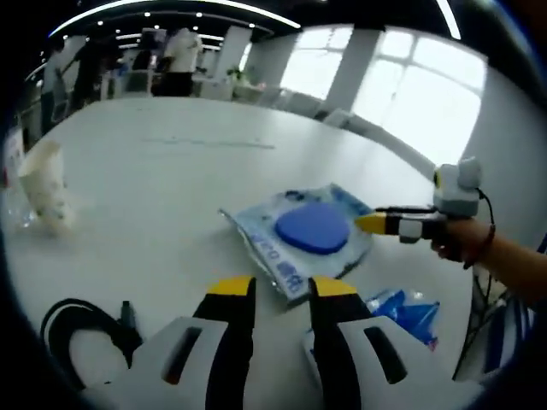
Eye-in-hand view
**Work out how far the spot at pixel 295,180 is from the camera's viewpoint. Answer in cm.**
31.2 cm

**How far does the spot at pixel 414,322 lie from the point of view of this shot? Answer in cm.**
11.0 cm

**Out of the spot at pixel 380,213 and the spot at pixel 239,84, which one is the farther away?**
the spot at pixel 239,84

